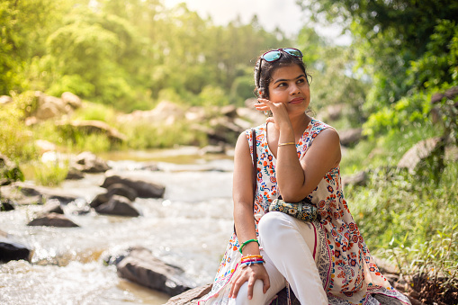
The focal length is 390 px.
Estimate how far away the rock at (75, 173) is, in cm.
743.4
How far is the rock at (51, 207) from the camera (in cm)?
493.0
